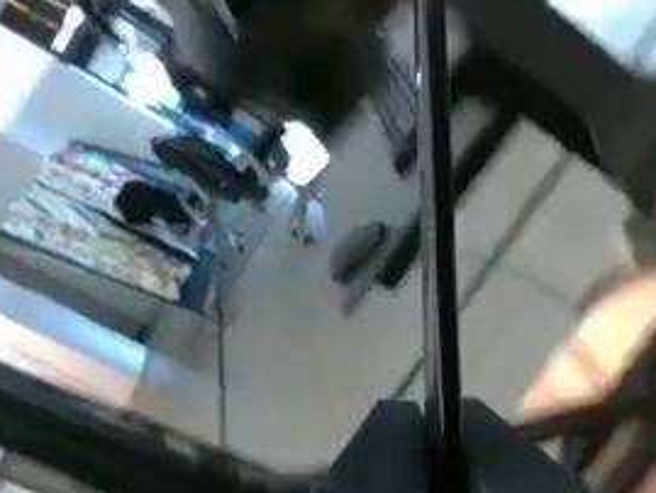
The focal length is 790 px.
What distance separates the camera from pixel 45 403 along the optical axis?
1.571 feet

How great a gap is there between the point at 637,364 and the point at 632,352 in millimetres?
17

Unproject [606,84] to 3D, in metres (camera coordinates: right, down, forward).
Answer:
(0.175, -0.102, 0.497)

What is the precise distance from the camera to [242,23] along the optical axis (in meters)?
0.226

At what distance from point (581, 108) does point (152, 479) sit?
14.03 inches

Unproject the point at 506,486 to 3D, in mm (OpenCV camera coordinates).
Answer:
(17, 23, 76)

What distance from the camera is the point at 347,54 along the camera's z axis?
0.805ft

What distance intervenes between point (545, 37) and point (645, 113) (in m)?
0.078

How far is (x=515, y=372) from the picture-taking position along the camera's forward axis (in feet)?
7.580

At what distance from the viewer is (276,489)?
20.74 inches

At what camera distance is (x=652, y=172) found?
47.2 centimetres

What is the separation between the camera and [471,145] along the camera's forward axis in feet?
3.345

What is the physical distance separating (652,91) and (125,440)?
0.388 meters

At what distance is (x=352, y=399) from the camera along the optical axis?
3117 millimetres
